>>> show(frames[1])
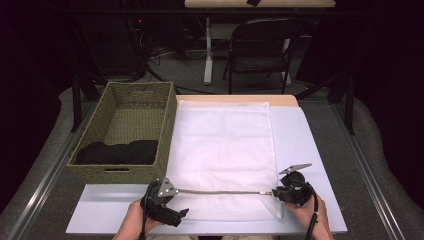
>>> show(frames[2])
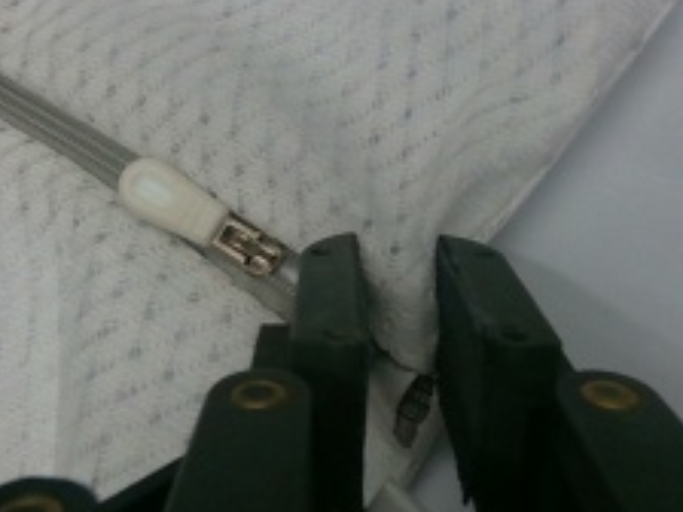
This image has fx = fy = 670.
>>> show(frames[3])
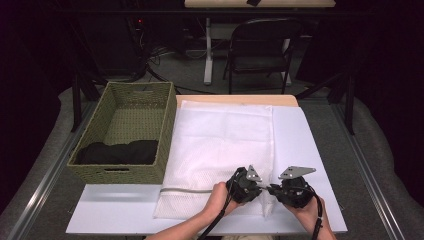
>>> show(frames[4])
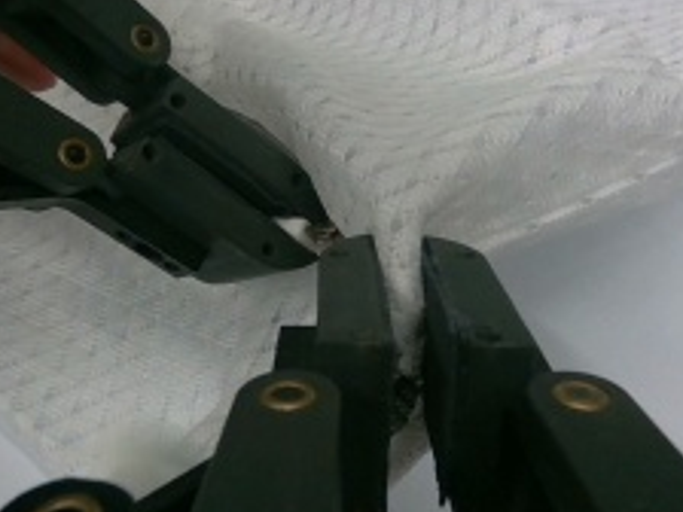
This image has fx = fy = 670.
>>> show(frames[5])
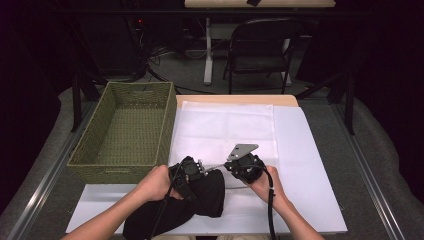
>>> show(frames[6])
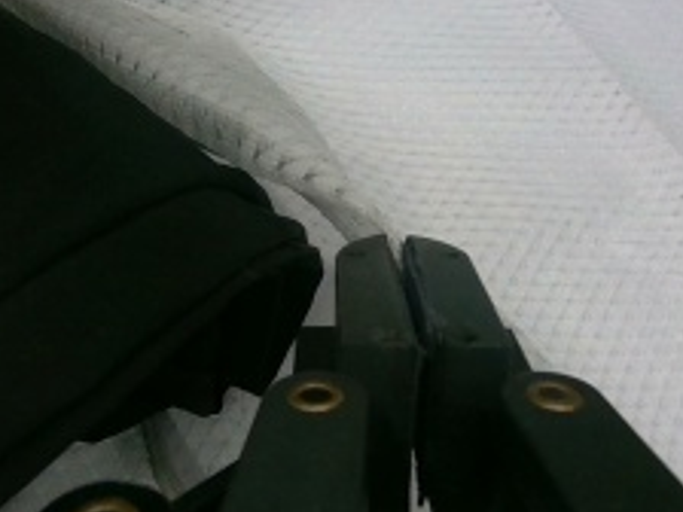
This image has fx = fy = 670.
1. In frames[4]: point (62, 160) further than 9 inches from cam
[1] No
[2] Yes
[1]
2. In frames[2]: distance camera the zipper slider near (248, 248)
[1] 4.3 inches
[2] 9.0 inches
[1]
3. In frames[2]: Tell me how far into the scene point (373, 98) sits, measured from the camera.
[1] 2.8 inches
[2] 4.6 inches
[2]
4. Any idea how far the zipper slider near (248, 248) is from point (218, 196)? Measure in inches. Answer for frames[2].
0.4 inches
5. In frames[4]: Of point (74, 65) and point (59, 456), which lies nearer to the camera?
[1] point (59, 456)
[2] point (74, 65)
[2]
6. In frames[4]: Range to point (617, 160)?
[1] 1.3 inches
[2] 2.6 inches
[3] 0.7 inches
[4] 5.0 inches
[4]
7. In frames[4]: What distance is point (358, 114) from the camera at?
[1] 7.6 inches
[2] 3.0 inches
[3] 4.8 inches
[3]
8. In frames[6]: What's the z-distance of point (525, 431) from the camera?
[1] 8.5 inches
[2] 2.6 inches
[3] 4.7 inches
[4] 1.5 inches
[2]
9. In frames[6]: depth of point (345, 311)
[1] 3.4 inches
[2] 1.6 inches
[1]
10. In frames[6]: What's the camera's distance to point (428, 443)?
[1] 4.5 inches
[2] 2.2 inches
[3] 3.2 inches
[3]
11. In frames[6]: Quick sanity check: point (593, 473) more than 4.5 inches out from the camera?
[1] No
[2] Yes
[1]
